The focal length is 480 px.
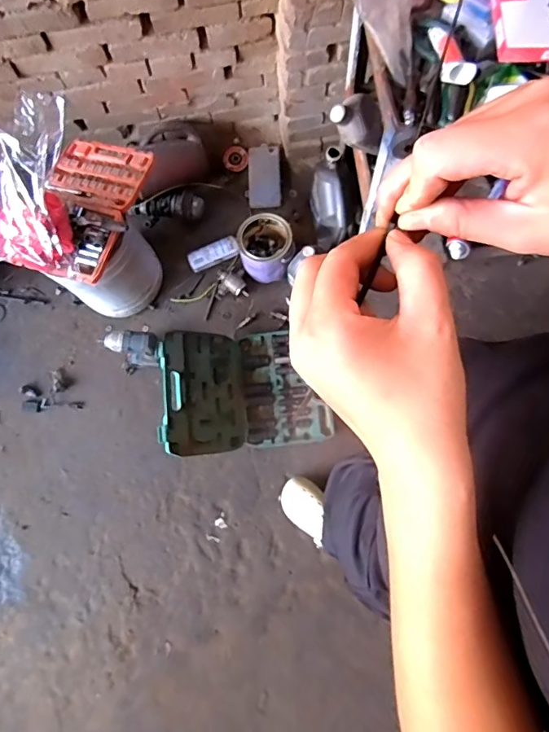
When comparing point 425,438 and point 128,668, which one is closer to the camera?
point 425,438

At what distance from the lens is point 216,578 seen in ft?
4.29

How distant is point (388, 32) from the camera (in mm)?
701

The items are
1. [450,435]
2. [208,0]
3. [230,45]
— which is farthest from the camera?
[230,45]

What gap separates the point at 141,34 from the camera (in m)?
1.05

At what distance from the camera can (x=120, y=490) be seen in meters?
1.34

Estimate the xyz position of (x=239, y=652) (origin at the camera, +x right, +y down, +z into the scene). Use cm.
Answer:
(-8.8, 68.1, 127.6)

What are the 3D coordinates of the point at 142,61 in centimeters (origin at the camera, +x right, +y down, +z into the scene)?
(-34.0, -78.2, 113.0)

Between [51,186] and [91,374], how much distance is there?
53.0 cm

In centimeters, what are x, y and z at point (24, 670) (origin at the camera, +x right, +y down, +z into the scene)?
(-60.3, 71.7, 126.0)

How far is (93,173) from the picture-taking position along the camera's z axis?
1130 millimetres

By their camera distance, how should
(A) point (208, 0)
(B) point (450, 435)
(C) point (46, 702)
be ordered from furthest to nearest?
(C) point (46, 702) → (A) point (208, 0) → (B) point (450, 435)

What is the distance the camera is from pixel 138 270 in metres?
1.27

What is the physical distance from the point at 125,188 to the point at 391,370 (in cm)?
107.3

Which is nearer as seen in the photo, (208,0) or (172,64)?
(208,0)

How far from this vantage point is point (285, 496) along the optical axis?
1351 mm

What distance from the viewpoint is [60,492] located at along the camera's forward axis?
1.34m

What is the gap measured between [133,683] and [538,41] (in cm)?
153.3

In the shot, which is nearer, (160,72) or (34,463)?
(160,72)

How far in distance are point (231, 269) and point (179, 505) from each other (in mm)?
669

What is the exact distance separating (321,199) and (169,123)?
1.748 ft

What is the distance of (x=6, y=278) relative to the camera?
143.1 centimetres

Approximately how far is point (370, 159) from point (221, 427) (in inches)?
30.21
